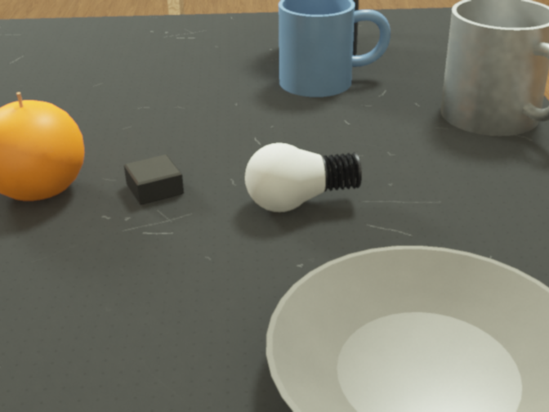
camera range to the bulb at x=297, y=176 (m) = 0.49
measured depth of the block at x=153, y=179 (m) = 0.53
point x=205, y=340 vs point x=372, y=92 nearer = point x=205, y=340
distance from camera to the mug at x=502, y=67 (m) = 0.58
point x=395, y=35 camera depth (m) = 0.82
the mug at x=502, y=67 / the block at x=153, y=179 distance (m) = 0.28
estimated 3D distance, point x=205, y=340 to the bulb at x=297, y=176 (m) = 0.14
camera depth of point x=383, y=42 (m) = 0.70
